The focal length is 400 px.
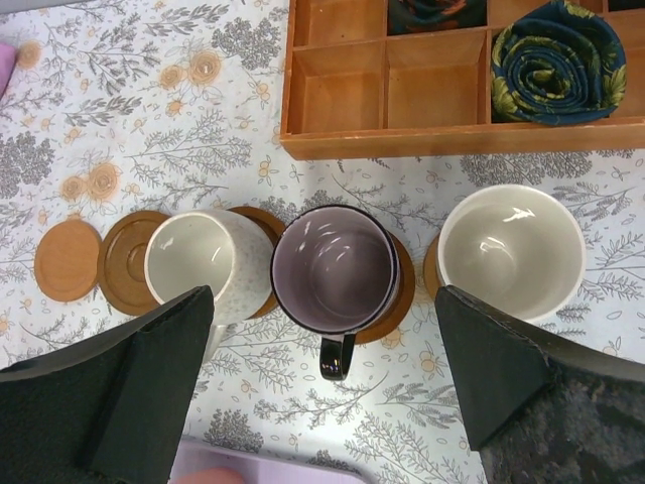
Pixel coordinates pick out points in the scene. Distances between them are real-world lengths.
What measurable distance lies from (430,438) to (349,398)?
0.074 meters

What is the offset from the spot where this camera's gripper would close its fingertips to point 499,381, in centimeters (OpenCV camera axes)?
(4.3, 1.4, -5.4)

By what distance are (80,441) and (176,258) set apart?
276 mm

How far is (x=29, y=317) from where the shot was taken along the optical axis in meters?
0.439

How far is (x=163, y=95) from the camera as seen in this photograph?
439 millimetres

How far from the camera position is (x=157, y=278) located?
0.305 m

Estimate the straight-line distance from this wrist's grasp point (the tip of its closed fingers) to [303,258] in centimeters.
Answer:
18.2

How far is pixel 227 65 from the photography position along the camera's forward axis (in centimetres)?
42.5

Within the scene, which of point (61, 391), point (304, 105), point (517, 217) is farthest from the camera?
point (304, 105)

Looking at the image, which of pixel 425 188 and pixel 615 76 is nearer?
pixel 615 76

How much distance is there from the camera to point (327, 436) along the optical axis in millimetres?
346

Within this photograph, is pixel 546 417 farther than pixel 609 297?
No

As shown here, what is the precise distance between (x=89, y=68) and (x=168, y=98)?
12.7 centimetres

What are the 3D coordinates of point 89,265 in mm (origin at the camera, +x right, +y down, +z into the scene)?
(-255, 21, 421)

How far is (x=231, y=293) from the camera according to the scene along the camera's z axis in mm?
288

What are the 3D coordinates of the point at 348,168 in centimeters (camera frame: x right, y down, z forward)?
(2.1, -7.4, 37.5)

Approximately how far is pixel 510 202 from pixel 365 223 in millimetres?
98

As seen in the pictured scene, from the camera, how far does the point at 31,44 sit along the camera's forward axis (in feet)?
1.637

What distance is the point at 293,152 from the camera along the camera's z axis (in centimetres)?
36.7

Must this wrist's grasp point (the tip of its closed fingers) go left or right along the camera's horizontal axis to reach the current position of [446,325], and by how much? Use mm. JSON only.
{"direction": "right", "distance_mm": 43}

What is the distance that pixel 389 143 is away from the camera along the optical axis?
13.22 inches

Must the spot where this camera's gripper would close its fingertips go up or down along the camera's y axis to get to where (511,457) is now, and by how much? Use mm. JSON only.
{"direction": "down", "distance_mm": 30}

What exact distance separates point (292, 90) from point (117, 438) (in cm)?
33.0

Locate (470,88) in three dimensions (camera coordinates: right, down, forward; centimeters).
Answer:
(13.1, -14.4, 35.5)

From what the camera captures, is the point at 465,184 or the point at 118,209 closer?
the point at 465,184

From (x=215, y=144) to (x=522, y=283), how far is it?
12.62 inches

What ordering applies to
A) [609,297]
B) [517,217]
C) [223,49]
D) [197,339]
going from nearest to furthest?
[197,339]
[517,217]
[609,297]
[223,49]
